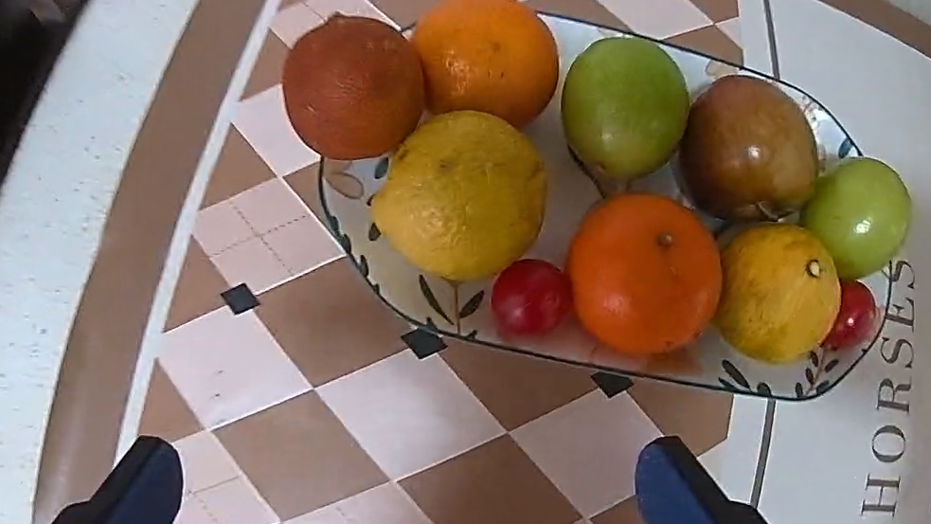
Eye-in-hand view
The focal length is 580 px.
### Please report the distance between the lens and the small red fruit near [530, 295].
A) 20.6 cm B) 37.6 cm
A)

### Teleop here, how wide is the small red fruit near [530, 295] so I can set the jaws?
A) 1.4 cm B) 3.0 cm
B)

